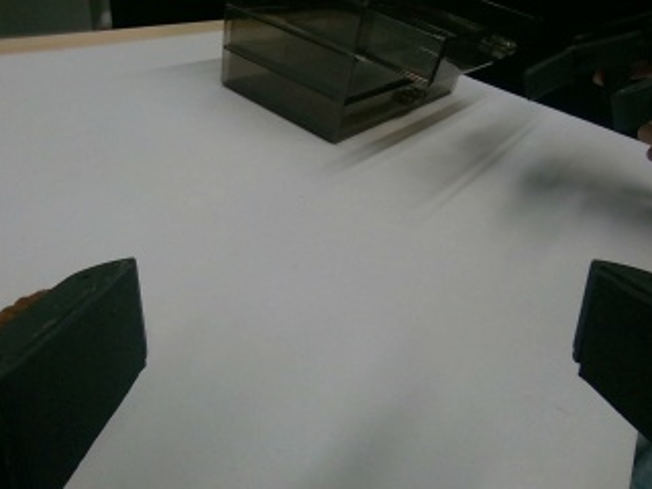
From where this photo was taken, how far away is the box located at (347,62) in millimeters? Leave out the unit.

319

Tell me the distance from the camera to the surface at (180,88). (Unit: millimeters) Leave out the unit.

383

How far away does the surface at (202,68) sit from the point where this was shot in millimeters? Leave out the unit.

426

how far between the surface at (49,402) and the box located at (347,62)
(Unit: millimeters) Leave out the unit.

304

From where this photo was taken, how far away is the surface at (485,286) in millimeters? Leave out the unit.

262

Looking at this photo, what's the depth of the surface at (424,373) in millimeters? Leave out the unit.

205

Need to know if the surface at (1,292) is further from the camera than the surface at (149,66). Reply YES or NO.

NO

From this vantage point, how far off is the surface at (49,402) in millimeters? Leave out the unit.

62

